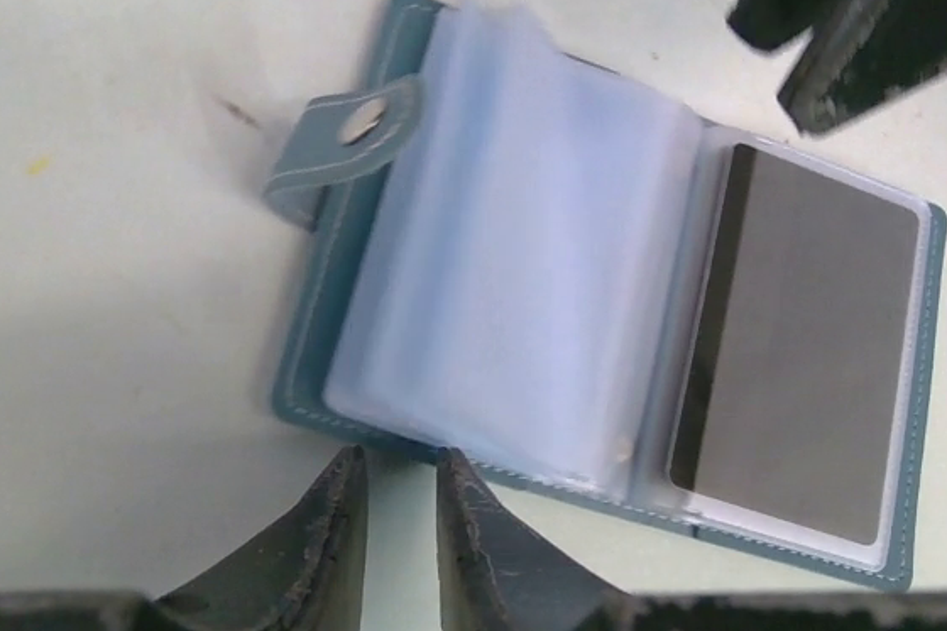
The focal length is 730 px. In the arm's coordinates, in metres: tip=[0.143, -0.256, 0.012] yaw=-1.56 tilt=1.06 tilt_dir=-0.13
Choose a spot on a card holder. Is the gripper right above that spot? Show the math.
Card holder: at (506, 183)
Going straight down, the gripper lands at: (392, 468)
Gap right in the picture ≈ 0.024 m
Gap up in the picture ≈ 0.062 m
Picture right, in the arm's axes = (cos(yaw), sin(yaw)) = (cos(-1.56), sin(-1.56)) = (0.011, -1.000)
Picture up, in the arm's axes = (-sin(yaw), cos(yaw)) = (1.000, 0.011)
Move = gap right × picture right + gap up × picture up = 0.024 × (0.011, -1.000) + 0.062 × (1.000, 0.011) = (0.062, -0.023) m
New position = tip + move = (0.143, -0.256) + (0.062, -0.023) = (0.205, -0.279) m
Length of the move = √(0.062² + (-0.023)²) = 0.066 m
Lined up (within 0.02 m)? 0.066 ≥ 0.02, so no
